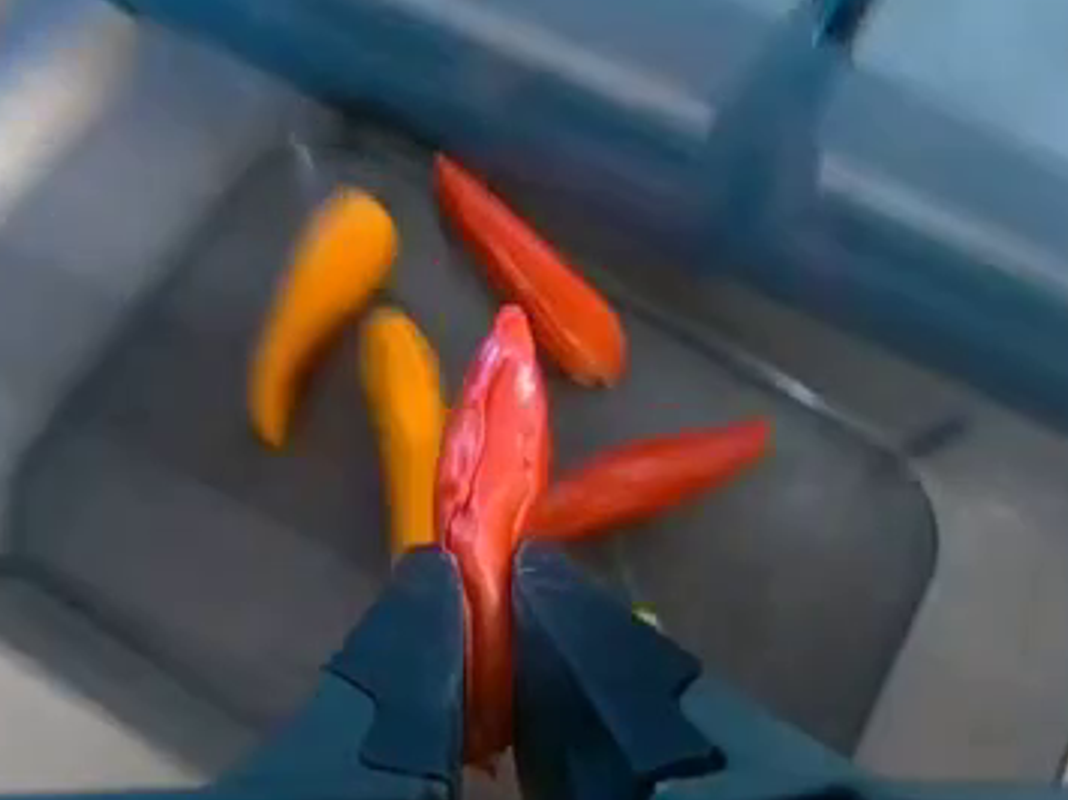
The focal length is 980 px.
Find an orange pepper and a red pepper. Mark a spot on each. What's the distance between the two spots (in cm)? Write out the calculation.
Orange pepper: pixel (576, 320), depth: about 20.6 cm
Red pepper: pixel (648, 476), depth: about 19.6 cm
Gap in the image plane: about 3.5 cm
Depth gap = 20.6 - 19.6 = 1.0 cm
Distance = sqrt(gap in the image plane^2 + depth gap^2) = sqrt(3.5^2 + 1.0^2) = 3.6 cm
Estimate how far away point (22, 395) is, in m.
0.208
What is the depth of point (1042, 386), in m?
0.202
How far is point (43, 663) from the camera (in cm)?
19.1
